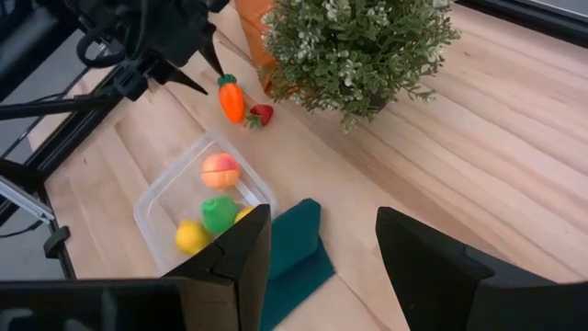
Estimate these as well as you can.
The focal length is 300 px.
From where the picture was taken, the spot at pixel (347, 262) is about 0.355 m away.
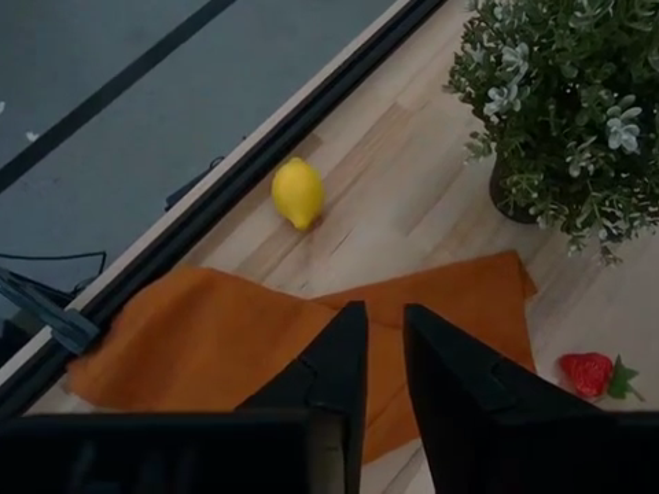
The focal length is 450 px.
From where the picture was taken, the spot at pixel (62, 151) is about 1.450 m away.
